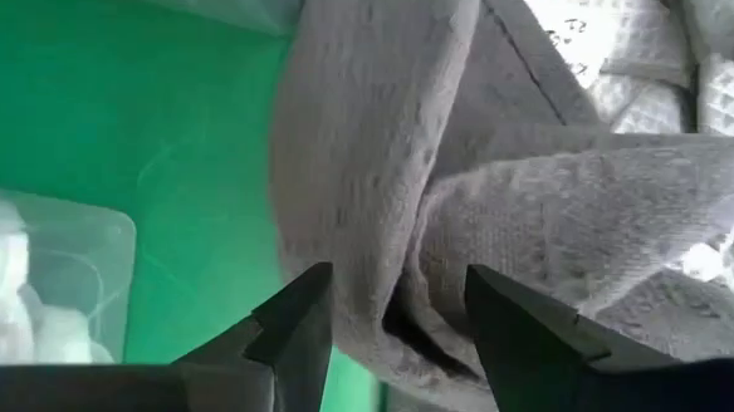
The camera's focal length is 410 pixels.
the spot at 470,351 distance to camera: 11.6 centimeters
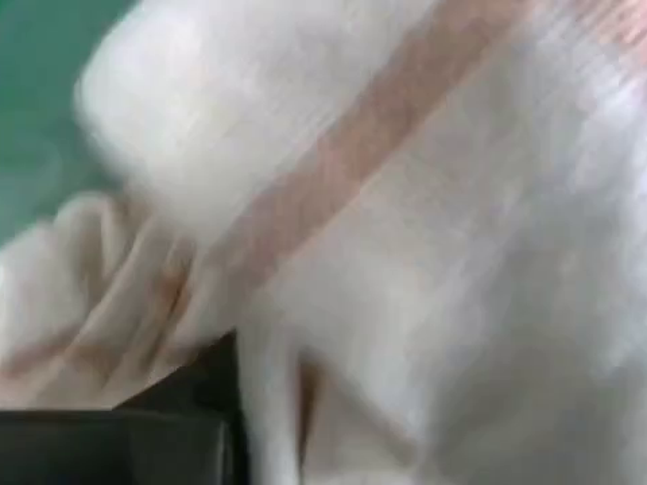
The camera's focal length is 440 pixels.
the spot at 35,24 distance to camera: 15.3 centimeters
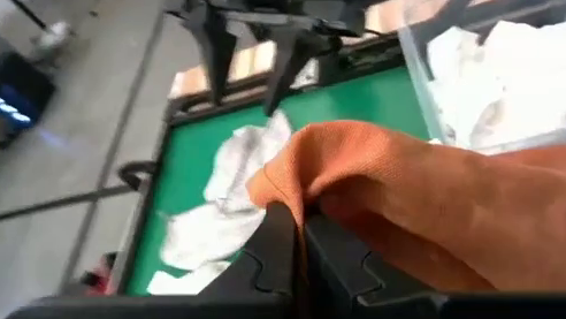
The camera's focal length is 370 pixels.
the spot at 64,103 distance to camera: 325.0 centimeters
